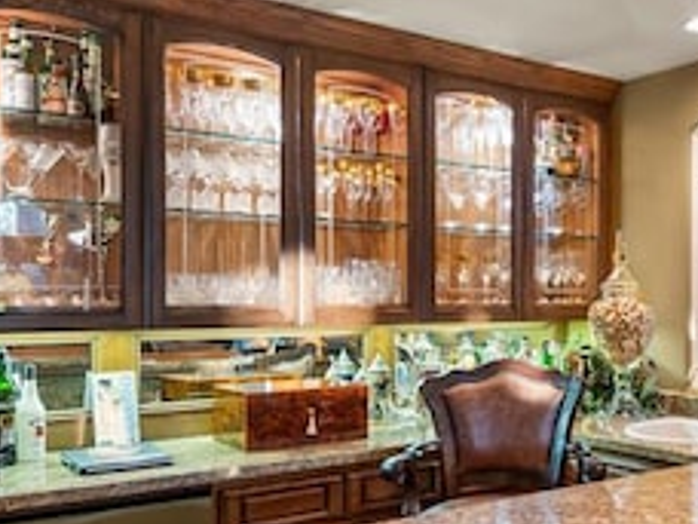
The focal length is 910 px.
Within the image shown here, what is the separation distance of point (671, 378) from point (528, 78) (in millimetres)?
1597

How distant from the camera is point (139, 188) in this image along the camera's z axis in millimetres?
3407

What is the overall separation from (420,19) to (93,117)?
1253mm

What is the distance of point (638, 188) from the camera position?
4379mm

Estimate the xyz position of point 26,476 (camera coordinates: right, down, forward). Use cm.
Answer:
(-95, 67, 310)

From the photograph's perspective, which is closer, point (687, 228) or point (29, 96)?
point (29, 96)

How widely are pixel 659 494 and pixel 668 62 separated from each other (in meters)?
2.93

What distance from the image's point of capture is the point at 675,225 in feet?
13.7

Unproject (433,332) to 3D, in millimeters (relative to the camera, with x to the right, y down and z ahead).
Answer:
(412, 332, 4276)

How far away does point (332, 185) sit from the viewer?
381 centimetres

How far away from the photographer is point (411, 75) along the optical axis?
395 centimetres

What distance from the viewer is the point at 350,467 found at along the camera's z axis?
3309 millimetres

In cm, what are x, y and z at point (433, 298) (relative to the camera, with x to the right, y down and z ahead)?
(38, 16, 396)

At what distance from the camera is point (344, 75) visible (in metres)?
3.82

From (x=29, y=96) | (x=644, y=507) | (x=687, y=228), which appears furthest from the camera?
(x=687, y=228)

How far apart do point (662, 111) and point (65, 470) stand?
2.97 meters

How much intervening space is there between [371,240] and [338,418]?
79cm

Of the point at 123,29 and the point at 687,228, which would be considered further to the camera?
the point at 687,228

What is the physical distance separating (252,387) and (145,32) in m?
1.30

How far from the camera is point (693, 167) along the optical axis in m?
4.09

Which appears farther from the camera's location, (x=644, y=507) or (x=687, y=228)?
(x=687, y=228)

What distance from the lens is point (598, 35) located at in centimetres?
375

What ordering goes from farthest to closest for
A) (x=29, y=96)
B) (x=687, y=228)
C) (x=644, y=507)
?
1. (x=687, y=228)
2. (x=29, y=96)
3. (x=644, y=507)
